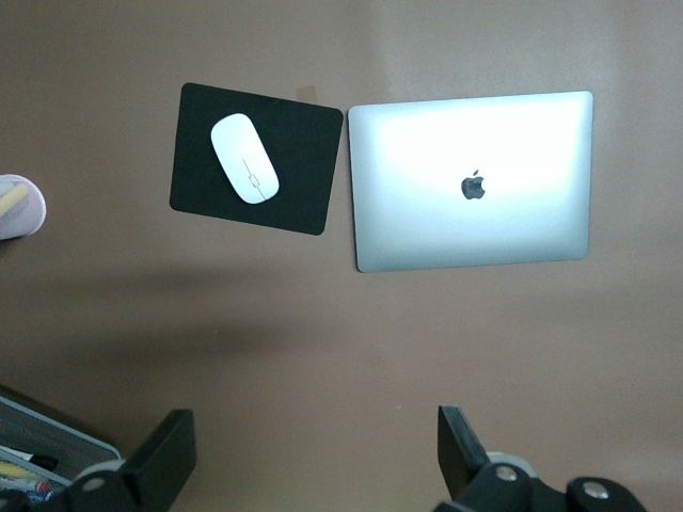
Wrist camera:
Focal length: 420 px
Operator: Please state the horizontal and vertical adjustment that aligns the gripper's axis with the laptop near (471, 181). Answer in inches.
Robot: 6.7 inches to the right / 5.1 inches up.
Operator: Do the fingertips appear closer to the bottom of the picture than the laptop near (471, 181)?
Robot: Yes.
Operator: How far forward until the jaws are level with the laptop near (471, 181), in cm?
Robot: 37.6 centimetres.
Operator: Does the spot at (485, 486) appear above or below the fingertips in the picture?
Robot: Below.
